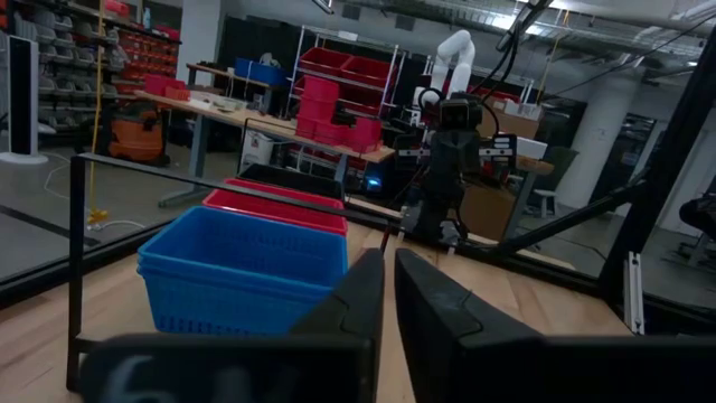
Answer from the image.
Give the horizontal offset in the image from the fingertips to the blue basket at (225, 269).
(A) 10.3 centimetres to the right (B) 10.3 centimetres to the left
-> (B)
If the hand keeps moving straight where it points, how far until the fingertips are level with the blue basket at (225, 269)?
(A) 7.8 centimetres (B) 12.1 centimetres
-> (B)
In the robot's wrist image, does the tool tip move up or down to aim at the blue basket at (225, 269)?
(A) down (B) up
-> (A)
